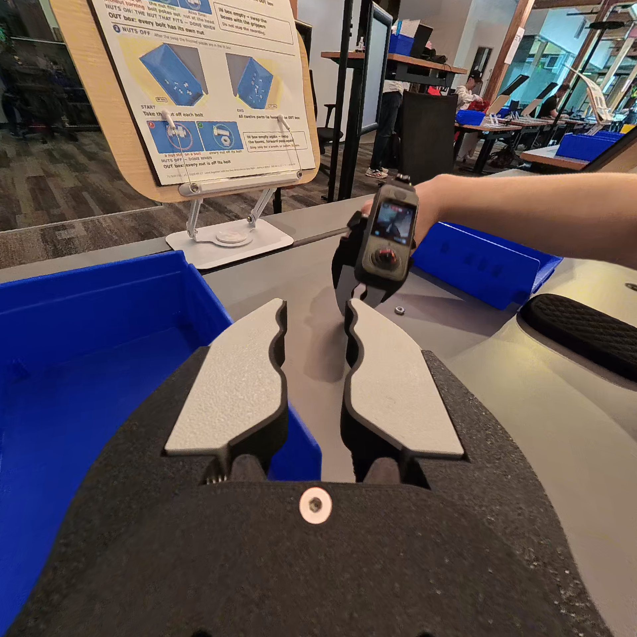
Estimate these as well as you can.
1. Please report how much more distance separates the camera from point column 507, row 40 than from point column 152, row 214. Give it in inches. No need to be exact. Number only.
88
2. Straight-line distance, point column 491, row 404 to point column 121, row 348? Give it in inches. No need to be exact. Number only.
18
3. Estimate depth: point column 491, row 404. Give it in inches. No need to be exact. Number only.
12
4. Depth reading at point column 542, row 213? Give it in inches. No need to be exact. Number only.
11
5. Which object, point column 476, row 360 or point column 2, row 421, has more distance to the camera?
point column 476, row 360
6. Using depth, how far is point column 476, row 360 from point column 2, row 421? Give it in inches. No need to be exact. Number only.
21
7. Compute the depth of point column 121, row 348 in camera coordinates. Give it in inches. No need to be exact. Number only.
13
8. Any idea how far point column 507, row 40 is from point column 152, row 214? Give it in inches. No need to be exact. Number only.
256
